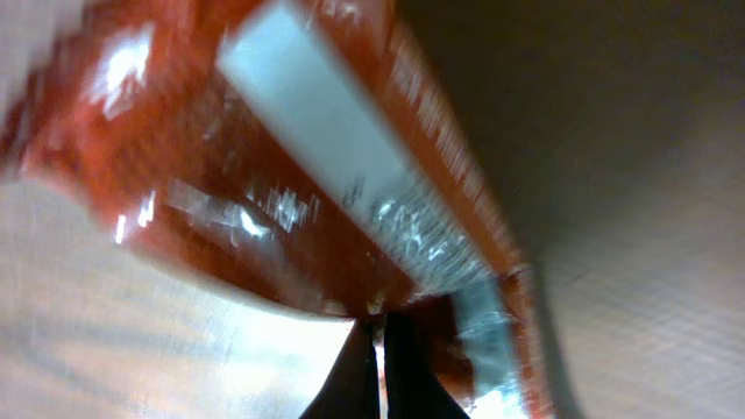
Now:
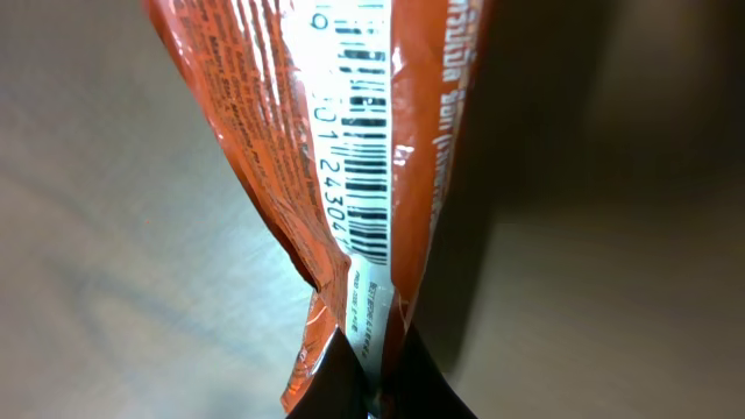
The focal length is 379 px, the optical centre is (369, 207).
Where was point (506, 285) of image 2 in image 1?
[717, 142]
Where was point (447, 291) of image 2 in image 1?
[585, 189]
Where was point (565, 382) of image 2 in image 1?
out of view
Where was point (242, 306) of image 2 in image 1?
[244, 304]
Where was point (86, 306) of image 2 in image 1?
[53, 354]
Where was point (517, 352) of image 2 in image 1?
[732, 253]
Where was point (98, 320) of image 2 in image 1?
[78, 364]
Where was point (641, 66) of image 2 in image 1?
out of view
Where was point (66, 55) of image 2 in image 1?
out of view
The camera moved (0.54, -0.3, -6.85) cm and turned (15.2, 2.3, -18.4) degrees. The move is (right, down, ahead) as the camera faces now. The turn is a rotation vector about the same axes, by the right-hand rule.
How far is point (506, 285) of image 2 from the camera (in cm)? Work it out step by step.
Match in image 1: (717, 142)
Lens distortion: small
Corrected for the turn = (717, 142) rotated by (-15.2, -2.3, 18.4) degrees = (686, 352)
Shift in x = 686 - 506 = 180 px
Pixels from centre = 686 - 369 = 317 px
Depth = (focal length × move right - pixels from centre × move ahead) / shift = (379 × 0.54 - 317 × (-6.85)) / 180 = (204.66 - (-2171.45)) / 180 = 2376.11 / 180 = 13.2 cm
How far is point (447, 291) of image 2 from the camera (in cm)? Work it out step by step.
Match in image 1: (585, 189)
Lens distortion: small
Corrected for the turn = (585, 189) rotated by (-15.2, -2.3, 18.4) degrees = (553, 358)
Shift in x = 553 - 447 = 106 px
Pixels from centre = 553 - 369 = 184 px
Depth = (focal length × move right - pixels from centre × move ahead) / shift = (379 × 0.54 - 184 × (-6.85)) / 106 = (204.66 - (-1260.4)) / 106 = 1465.06 / 106 = 13.8 cm
